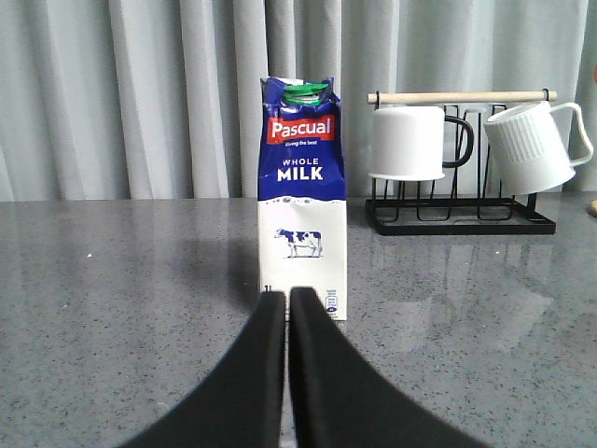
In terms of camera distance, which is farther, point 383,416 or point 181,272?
point 181,272

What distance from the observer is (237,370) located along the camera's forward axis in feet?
0.253

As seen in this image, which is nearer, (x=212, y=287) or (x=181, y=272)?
(x=212, y=287)

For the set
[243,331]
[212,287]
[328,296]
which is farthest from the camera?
[212,287]

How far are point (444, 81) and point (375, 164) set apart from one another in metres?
0.264

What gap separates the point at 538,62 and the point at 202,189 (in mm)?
598

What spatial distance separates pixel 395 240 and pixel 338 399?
0.530m

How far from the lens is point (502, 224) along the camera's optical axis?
62.7 cm

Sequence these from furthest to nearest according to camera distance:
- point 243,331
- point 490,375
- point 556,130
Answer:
1. point 556,130
2. point 490,375
3. point 243,331

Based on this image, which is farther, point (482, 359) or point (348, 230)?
point (348, 230)

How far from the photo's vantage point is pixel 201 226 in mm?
641

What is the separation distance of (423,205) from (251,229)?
0.270 metres

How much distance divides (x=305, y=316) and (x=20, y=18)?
0.815m

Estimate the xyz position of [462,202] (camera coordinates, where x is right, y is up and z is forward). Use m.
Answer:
(0.252, 0.002, 0.710)

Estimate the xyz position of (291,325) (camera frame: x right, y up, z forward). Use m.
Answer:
(-0.002, -0.028, 0.104)

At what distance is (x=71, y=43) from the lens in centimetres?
71.3

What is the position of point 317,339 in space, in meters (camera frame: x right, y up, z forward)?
(0.004, -0.026, 0.088)

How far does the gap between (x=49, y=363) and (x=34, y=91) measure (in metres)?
0.561

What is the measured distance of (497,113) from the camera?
2.018ft

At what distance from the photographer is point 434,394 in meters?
0.304

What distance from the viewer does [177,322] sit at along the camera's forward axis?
0.393 meters

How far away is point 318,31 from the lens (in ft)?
2.421

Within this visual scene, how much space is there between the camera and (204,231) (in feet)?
2.032
